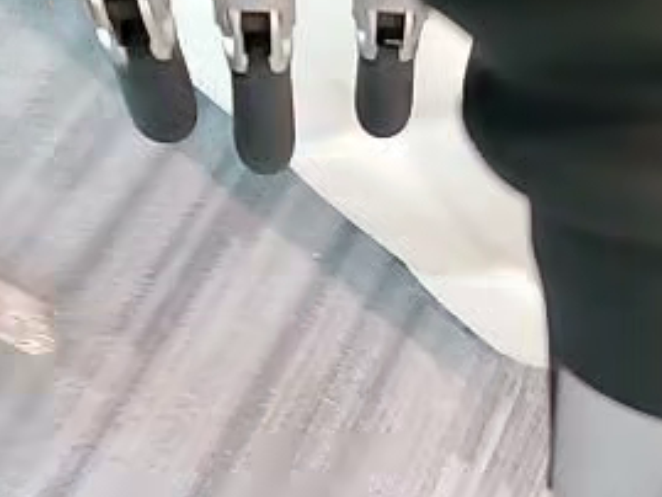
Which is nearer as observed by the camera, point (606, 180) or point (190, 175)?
point (606, 180)

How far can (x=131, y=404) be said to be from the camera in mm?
629

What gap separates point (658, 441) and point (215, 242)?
0.620 meters

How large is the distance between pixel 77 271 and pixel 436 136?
0.298 metres

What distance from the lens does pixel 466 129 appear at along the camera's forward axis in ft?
0.229

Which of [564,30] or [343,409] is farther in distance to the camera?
[343,409]

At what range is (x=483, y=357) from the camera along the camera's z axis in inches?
34.50

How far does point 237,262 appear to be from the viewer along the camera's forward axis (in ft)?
2.246

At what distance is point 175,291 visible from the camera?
0.649 meters

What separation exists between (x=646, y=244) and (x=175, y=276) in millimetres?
611

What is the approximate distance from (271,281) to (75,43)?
0.843ft

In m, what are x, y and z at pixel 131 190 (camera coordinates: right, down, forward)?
(-0.160, -0.046, 0.623)

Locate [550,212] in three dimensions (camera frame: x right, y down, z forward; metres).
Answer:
(0.019, -0.003, 0.063)

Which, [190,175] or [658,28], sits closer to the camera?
[658,28]

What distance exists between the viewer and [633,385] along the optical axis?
0.215 feet

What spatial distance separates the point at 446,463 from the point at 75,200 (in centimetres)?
50.0

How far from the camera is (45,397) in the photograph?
58.9cm

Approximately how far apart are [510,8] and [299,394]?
69.0cm

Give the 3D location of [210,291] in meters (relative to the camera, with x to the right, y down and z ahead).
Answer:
(-0.106, 0.039, 0.669)

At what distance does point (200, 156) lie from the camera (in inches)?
26.33

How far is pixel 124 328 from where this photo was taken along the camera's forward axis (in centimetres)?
62.2
